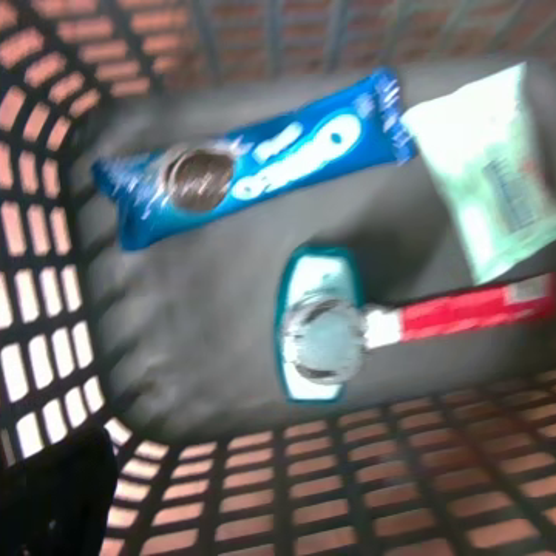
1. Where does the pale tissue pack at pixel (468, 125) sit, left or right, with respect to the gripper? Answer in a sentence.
With the gripper as reference, the pale tissue pack at pixel (468, 125) sits to the right.
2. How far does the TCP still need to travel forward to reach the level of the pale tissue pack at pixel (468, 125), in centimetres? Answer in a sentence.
Depth-wise, along the approach, the pale tissue pack at pixel (468, 125) lies in front of the fingers by 28.1 centimetres.
